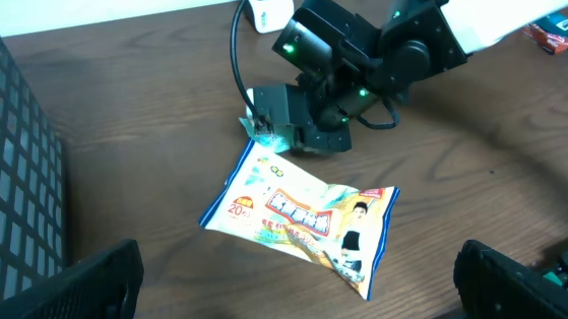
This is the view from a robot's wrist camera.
[request] need to line the fingers up with the yellow snack bag located at (319, 220), which way, left or right?
[reply] right
[request] How far is it, along the gripper's heading, from the fingertips to the yellow snack bag located at (319, 220)?
[reply] 0.258 m
